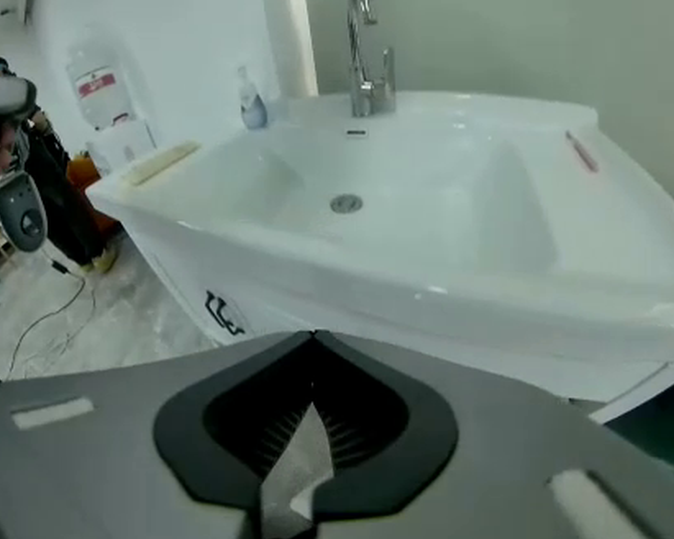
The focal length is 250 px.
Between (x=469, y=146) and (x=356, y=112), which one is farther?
(x=356, y=112)

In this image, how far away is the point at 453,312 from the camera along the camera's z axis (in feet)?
0.553

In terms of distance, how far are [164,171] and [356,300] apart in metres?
0.515

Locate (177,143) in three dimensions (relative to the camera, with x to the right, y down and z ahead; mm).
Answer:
(-426, -321, 522)

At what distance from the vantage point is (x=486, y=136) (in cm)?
38.8

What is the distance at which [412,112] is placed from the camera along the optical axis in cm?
45.2

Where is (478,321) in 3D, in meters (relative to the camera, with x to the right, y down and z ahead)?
(0.099, 0.040, 0.168)

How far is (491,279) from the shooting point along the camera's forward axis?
0.157 metres

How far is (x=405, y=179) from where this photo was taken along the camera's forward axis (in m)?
0.473

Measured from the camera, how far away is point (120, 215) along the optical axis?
0.341 metres

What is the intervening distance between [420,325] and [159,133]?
1.395 m

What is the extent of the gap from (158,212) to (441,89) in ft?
2.303

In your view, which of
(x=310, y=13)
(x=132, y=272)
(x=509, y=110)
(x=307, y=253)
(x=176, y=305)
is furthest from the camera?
(x=132, y=272)

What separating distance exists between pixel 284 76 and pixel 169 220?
55.4 centimetres

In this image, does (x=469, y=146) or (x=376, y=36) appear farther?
(x=376, y=36)

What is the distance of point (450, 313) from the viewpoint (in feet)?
0.564

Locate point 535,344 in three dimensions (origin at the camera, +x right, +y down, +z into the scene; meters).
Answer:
(0.148, 0.063, 0.163)

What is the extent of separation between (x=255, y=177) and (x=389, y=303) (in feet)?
1.544

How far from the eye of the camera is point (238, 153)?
1.697ft

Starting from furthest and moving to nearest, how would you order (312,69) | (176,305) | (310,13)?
(176,305), (312,69), (310,13)

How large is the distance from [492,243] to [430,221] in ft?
0.399

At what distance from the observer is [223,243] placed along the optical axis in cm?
23.2

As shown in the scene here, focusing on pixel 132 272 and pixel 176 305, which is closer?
pixel 176 305
